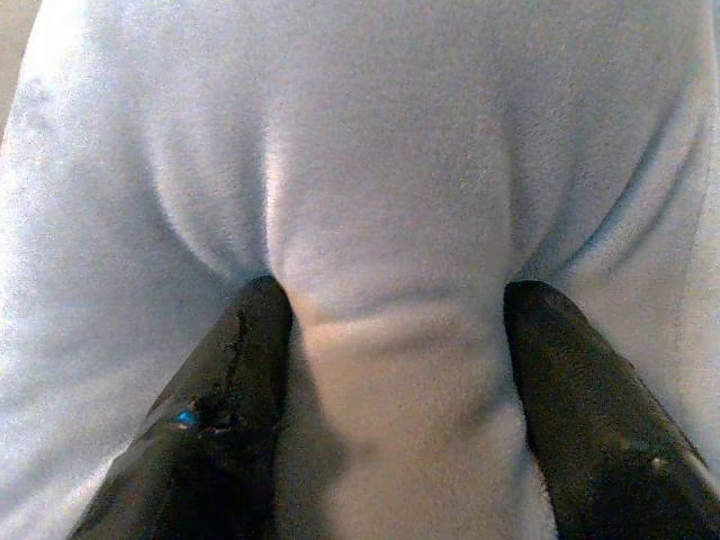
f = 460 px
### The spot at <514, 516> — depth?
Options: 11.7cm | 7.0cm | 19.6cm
7.0cm

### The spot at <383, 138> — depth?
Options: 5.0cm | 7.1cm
7.1cm

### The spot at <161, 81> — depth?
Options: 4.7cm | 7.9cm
7.9cm

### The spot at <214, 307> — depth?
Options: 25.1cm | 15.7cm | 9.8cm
9.8cm

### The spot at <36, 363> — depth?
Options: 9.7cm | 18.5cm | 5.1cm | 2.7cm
9.7cm

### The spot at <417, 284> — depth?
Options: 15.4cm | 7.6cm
7.6cm

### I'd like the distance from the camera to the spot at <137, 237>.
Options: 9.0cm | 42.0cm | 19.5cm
9.0cm

